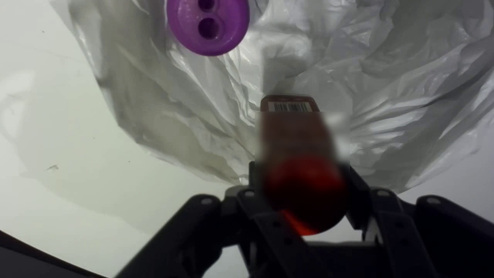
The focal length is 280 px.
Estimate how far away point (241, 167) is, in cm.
22.1
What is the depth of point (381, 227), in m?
0.095
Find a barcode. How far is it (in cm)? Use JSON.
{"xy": [276, 106], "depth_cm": 19.7}
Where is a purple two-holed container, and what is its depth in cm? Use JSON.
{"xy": [208, 22], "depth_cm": 15.3}
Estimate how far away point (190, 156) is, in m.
0.191
